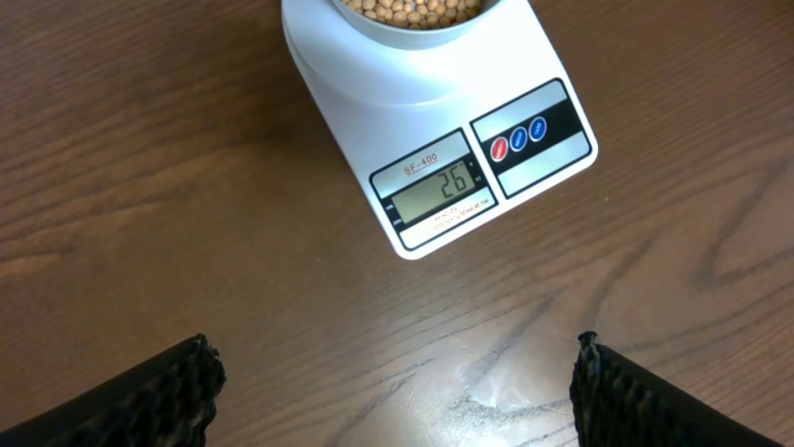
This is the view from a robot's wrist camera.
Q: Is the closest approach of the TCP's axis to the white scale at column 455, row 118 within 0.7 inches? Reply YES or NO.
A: NO
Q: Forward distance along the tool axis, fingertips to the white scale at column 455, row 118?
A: 18.8 centimeters
